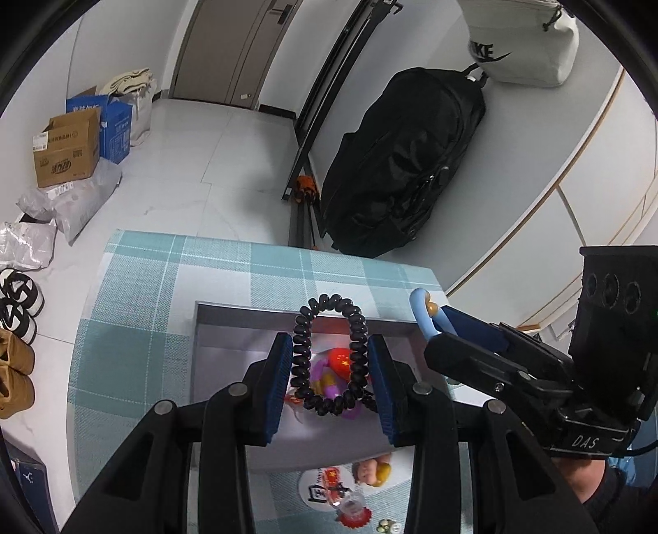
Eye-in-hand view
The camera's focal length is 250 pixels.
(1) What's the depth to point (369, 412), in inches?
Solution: The camera is 7.6in from point (369, 412).
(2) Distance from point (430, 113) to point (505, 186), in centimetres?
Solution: Around 17.7cm.
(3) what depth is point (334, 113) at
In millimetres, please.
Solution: I'd estimate 1078mm.
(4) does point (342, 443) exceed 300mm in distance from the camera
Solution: no
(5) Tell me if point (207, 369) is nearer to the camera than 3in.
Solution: no
